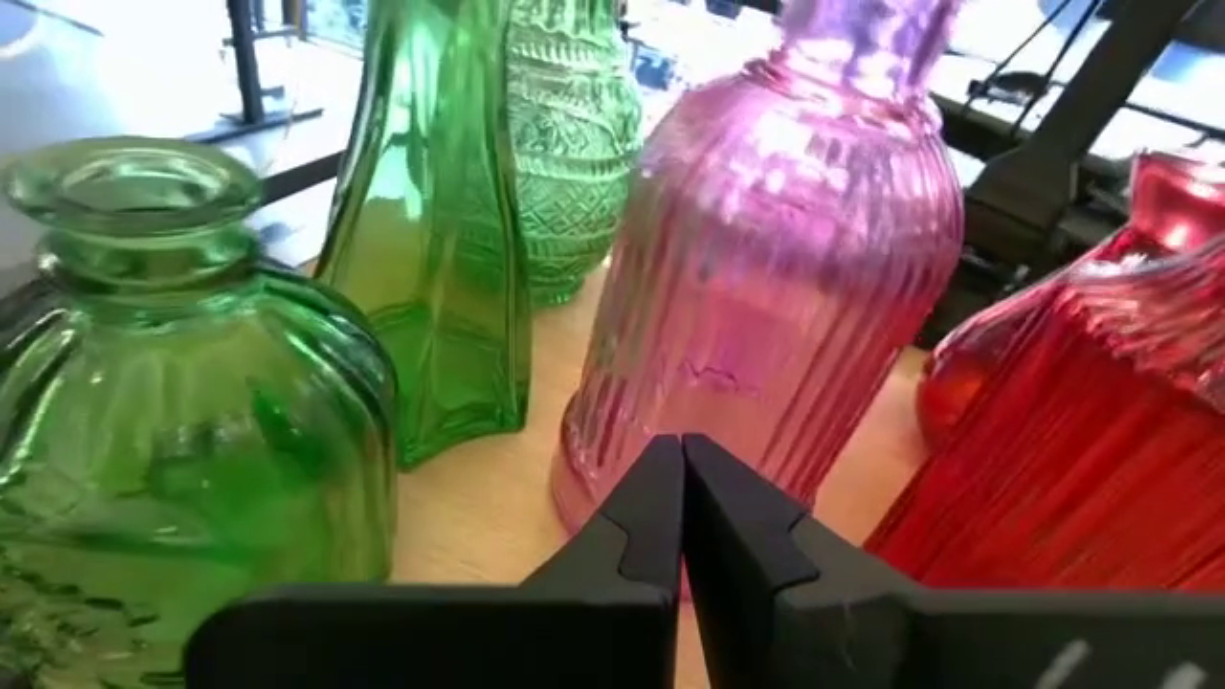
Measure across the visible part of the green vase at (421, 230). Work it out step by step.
Physical span ≈ 4.0 cm
Opposite edges: (329, 238), (518, 223)
Apparent span = √((518 − 329)² + (238 − 223)²) = 190 px
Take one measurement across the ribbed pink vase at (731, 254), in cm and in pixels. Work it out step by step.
Physical span ≈ 5.6 cm
Opposite edges: (624, 223), (927, 312)
Apparent span = √((927 − 624)² + (312 − 223)²) = 316 px
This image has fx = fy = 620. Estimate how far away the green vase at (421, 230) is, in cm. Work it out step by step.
Depth = focal length × physical span / apparent span = 620 × 4.0 / 190 = 13.1 cm
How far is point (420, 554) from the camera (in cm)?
13.3
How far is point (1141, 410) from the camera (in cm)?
9.3
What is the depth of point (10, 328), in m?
0.081
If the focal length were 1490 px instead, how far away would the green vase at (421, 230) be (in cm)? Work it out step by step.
Depth = focal length × physical span / apparent span = 1490 × 4.0 / 190 = 31.4 cm
